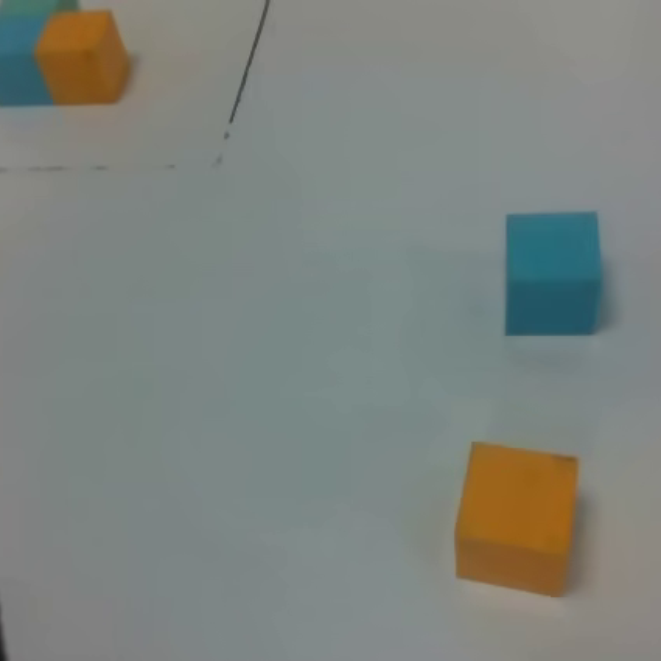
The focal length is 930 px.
how far is the blue block near (551, 272) off the gripper centerline, left or right? Round it.
Answer:
right: 4 inches
Estimate how far the orange block near (518, 518) sits to the left or right of the gripper tips. Round it.
Answer:
right: 3 inches
How far is the orange block near (518, 518) beyond where the jaws currently end, along the gripper axis? Round it.
Answer:
roughly 8 inches
